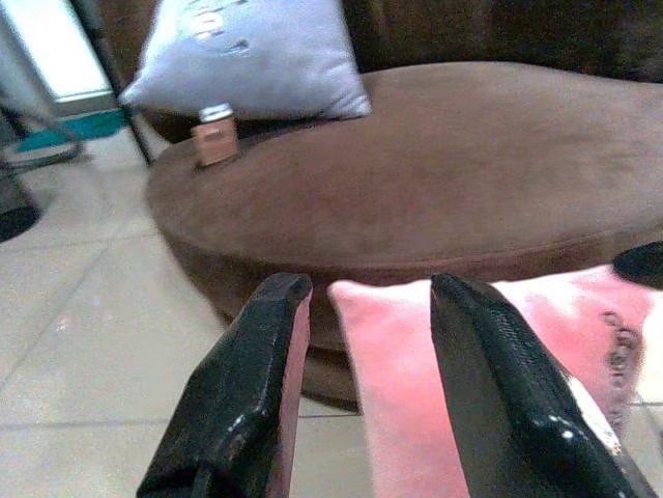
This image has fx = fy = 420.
1. How far is the point at (332, 204) from me, looking through this camera? No need to be exact.
around 0.42 meters
2. Could you estimate how far the point at (539, 172) is from the camera? No need to be exact.
around 0.41 meters
3. Depth of the point at (341, 297) from the viewer? No need to be exact.
around 0.38 meters
4. If I'm looking through this camera, how far away is the point at (541, 274)? No need to be exact.
around 0.40 meters
5. Of the point at (427, 116) and the point at (555, 204), which one is farther from the camera?
the point at (427, 116)
